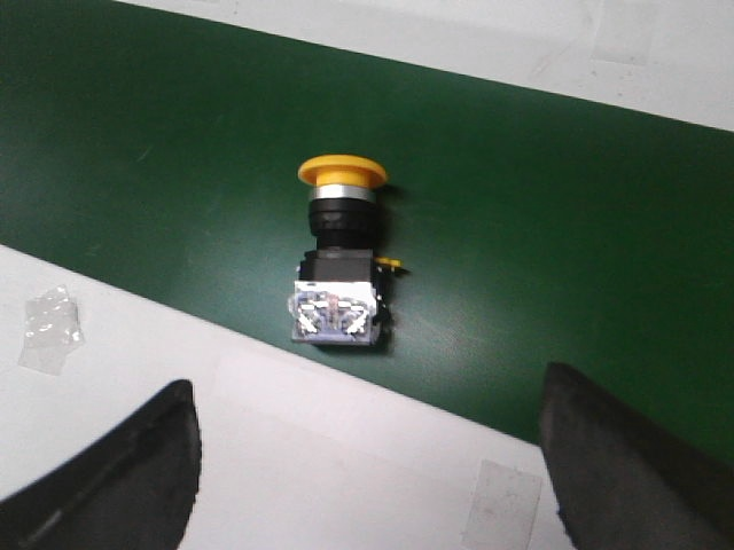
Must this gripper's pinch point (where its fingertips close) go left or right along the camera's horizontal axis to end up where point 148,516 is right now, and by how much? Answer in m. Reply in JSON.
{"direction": "left", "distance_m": 0.037}

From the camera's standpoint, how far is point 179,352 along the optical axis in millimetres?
344

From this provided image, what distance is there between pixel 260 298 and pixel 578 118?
0.168 meters

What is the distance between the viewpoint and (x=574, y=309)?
0.240 metres

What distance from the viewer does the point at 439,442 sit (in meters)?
0.304

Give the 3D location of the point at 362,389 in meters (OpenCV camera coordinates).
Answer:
(0.000, 0.072, 0.319)

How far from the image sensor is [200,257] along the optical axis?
0.277 metres

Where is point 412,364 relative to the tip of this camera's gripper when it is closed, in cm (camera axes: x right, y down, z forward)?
(1.8, 1.3, 13.0)

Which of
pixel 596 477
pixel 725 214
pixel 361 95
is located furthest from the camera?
pixel 361 95

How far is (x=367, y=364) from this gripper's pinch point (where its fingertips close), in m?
0.134

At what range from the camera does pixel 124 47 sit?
0.316 meters

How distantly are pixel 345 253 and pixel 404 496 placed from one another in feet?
0.465

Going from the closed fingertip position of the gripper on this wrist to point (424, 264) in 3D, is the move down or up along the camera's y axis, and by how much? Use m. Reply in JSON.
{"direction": "up", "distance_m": 0.031}

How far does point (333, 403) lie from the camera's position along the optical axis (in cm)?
32.0

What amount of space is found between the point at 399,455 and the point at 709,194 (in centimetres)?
19.5

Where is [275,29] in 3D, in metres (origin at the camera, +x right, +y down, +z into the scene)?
(-0.060, -0.159, 0.389)

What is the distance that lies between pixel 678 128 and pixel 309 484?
25.4 cm

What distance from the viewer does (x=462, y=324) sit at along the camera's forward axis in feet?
0.809

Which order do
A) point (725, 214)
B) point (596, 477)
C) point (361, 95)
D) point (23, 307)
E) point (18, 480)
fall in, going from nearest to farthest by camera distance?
point (596, 477)
point (725, 214)
point (361, 95)
point (18, 480)
point (23, 307)

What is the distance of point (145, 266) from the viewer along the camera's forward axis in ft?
0.921

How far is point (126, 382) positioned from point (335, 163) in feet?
0.669

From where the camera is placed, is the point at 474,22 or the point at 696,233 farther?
the point at 474,22

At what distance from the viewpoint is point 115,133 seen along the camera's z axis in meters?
0.303

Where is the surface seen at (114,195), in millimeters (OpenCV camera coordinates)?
(-129, -34, 294)

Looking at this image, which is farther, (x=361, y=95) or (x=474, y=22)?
(x=474, y=22)

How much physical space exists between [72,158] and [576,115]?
0.841 feet

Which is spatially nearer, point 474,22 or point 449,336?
point 449,336
